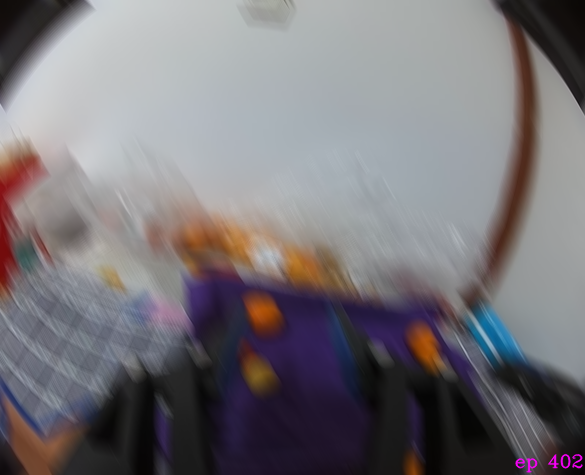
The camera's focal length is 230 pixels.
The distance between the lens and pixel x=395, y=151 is 38.5 cm.
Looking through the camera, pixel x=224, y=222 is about 38.4 cm away.
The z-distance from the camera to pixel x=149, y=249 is 27.4 cm.
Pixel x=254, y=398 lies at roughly 16.2 cm from the camera.
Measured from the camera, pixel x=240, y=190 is 40.4 cm away.
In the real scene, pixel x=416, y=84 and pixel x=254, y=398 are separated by 59.2 cm, point to point.
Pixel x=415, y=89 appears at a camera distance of 32.3 cm.
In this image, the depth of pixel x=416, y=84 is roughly 31.8 cm.
